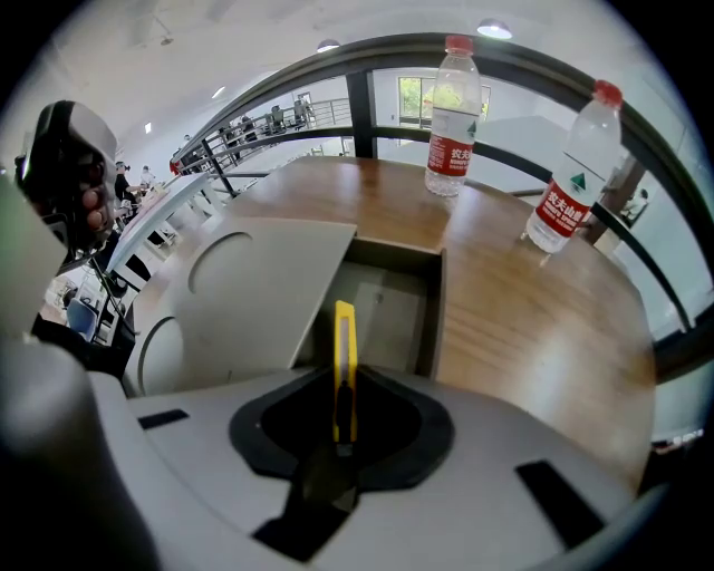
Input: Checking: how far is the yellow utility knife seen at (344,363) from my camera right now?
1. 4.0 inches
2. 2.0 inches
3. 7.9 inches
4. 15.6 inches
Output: 1.
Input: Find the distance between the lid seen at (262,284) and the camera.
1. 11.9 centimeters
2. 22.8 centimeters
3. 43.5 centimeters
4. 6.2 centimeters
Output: 1.
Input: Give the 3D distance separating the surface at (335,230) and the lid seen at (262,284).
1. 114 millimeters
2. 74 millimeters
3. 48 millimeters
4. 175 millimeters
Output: 2.
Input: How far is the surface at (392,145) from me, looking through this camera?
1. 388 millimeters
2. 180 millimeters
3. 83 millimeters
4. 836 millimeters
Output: 1.
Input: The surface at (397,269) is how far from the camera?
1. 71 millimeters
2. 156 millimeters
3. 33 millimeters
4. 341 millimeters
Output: 2.
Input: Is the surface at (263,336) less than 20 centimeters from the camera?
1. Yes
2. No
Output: 1.
